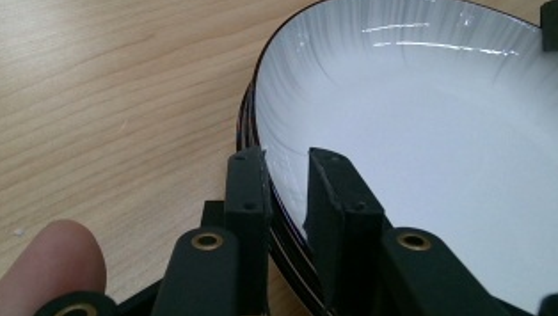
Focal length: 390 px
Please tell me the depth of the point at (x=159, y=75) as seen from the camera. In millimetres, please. I'd estimate 189 mm.
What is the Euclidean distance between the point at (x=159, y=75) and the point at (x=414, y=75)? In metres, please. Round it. Somewhere around 0.13 m.
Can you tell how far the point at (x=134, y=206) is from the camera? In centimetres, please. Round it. 14 cm.
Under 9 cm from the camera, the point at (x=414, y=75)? no
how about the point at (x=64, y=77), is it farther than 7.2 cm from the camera yes
